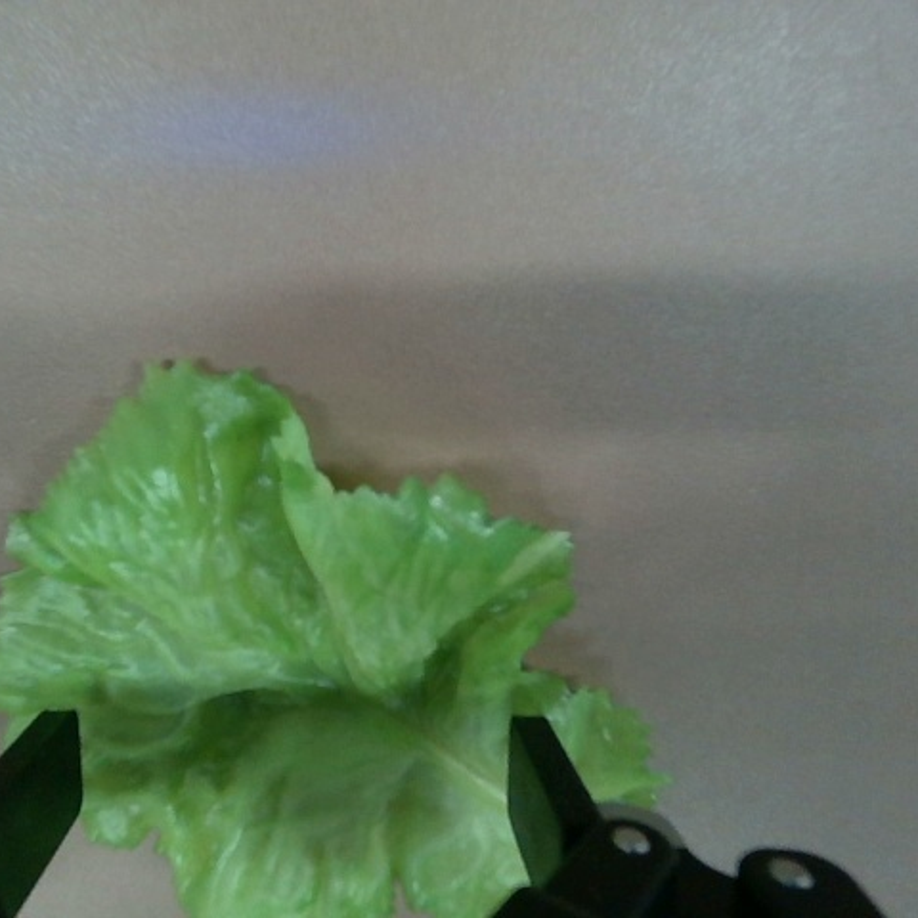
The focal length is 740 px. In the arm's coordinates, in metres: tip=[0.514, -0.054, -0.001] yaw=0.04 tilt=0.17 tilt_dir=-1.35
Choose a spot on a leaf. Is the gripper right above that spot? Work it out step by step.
Leaf: pixel (306, 649)
Going straight down, the gripper lands at: (300, 731)
Offset right in the picture ≈ 0.002 m
Offset up in the picture ≈ 0.023 m
Picture right, in the arm's axes = (cos(yaw), sin(yaw)) = (cos(0.04), sin(0.04)) = (0.999, 0.040)
Picture up, in the arm's axes = (-sin(yaw), cos(yaw)) = (-0.040, 0.999)
Move = offset right × picture right + offset up × picture up = 0.002 × (0.999, 0.040) + 0.023 × (-0.040, 0.999) = (0.001, 0.023) m
New position = tip + move = (0.514, -0.054) + (0.001, 0.023) = (0.515, -0.031) m
Distance to move = √(0.001² + 0.023²) = 0.023 m
Lined up (within 0.02 m)? 0.023 ≥ 0.02, so no
